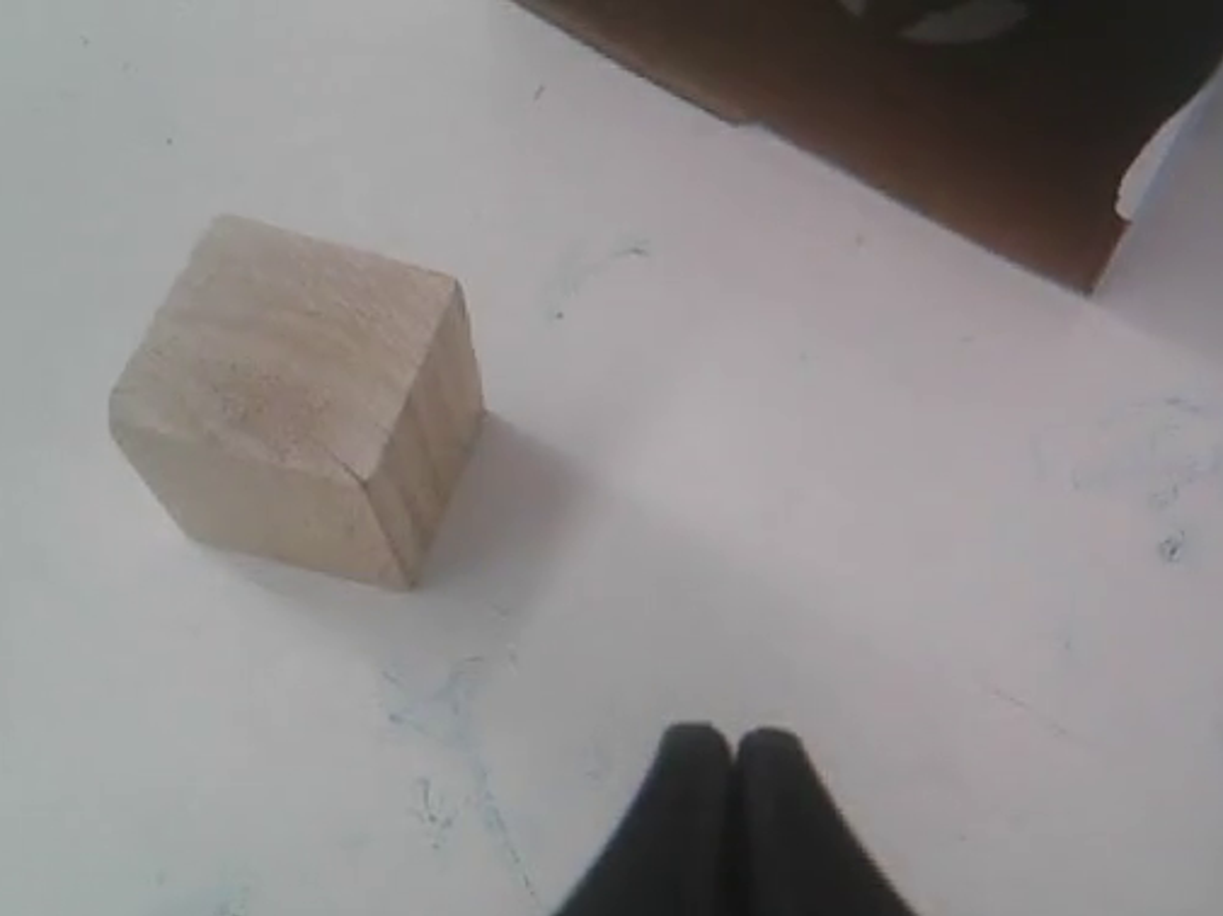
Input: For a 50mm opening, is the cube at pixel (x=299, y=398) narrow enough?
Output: No.
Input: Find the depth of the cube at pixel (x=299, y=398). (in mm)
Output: Approximately 274mm.
